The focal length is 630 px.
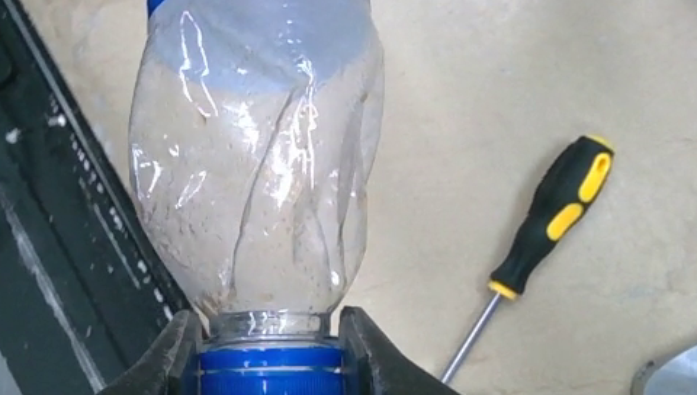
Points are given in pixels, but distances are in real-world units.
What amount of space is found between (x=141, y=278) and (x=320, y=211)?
289mm

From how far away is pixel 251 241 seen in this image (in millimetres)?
128

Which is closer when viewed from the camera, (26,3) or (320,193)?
(320,193)

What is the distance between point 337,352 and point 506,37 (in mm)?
344

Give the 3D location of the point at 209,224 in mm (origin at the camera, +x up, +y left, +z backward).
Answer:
(-6, 29, -130)

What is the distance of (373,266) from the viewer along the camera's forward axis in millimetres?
399

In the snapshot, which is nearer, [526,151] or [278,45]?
[278,45]

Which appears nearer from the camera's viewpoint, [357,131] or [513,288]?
[357,131]

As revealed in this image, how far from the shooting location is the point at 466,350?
387 mm

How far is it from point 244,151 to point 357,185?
1.07 inches

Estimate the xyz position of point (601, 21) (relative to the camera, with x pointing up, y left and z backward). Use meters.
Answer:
(0.113, -0.161, -0.435)

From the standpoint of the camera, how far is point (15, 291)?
38.2cm

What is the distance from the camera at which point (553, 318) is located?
39.7 cm

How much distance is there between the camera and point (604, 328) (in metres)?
0.396

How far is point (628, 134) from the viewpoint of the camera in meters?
0.421

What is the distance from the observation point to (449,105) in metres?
0.421

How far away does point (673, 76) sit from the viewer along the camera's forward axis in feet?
1.408

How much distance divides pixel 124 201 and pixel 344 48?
294 mm

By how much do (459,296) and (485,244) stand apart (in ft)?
0.120

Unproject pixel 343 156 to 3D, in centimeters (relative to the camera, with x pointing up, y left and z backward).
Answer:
(0.9, 0.2, -14.0)

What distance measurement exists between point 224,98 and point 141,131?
0.071ft
